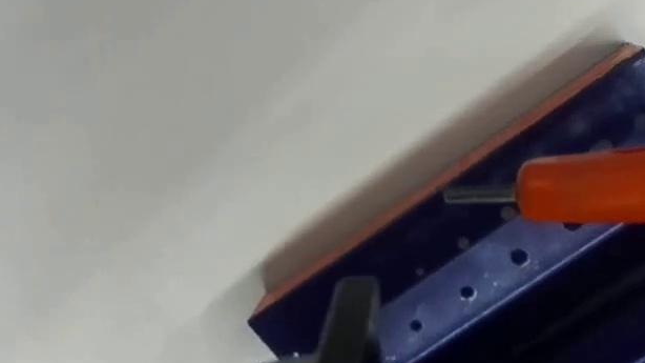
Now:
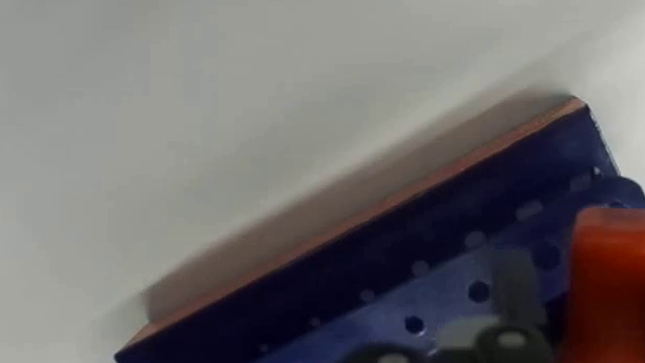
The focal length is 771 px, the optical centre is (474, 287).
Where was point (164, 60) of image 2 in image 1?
[259, 56]
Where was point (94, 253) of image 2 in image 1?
[214, 235]
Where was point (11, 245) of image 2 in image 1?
[141, 238]
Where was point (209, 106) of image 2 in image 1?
[302, 92]
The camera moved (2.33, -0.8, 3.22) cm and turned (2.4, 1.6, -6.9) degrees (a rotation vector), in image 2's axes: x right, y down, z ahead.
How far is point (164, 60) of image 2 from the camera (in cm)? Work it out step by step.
In image 1: (259, 56)
Lens distortion: small
Without the rotation = (259, 56) rotated by (-2.4, -1.6, 6.9) degrees = (266, 64)
Disparity in x = 266 - 164 = 102 px
Pixels from centre = 266 - 474 = -208 px
Depth = (focal length * move right - pixels from centre * move ahead) / disparity = (771 * 2.33 - (-208) * 3.22) / 102 = (1796.43 - (-669.76)) / 102 = 2466.19 / 102 = 24.2 cm
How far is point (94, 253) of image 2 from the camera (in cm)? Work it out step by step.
In image 1: (214, 235)
Lens distortion: small
Without the rotation = (214, 235) rotated by (-2.4, -1.6, 6.9) degrees = (197, 235)
Disparity in x = 197 - 94 = 103 px
Pixels from centre = 197 - 474 = -277 px
Depth = (focal length * move right - pixels from centre * move ahead) / disparity = (771 * 2.33 - (-277) * 3.22) / 103 = (1796.43 - (-891.94)) / 103 = 2688.37 / 103 = 26.1 cm
